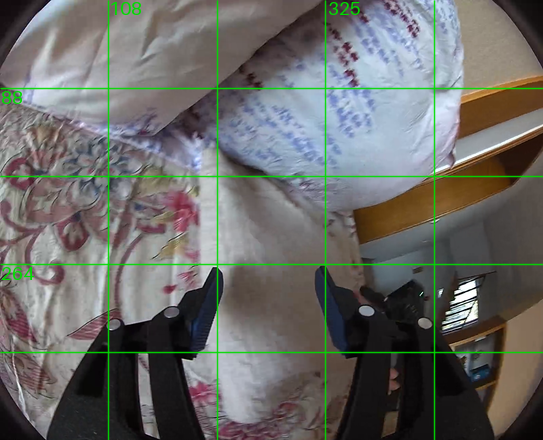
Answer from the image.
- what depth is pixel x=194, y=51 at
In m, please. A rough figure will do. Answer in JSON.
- {"value_m": 0.09}
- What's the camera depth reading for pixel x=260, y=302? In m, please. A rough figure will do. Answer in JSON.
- {"value_m": 0.21}
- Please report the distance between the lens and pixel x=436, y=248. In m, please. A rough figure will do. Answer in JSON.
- {"value_m": 3.38}
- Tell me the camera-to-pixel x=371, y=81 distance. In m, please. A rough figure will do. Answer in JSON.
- {"value_m": 0.15}
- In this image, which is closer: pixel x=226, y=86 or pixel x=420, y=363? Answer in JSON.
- {"value": "pixel x=420, y=363"}
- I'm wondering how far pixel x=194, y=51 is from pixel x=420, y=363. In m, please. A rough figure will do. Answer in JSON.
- {"value_m": 0.18}
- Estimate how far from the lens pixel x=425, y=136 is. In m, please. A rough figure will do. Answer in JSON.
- {"value_m": 0.22}
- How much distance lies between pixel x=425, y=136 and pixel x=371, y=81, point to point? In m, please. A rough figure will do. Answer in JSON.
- {"value_m": 0.14}
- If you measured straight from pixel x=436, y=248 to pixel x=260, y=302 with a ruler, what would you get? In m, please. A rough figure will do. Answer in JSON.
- {"value_m": 4.76}
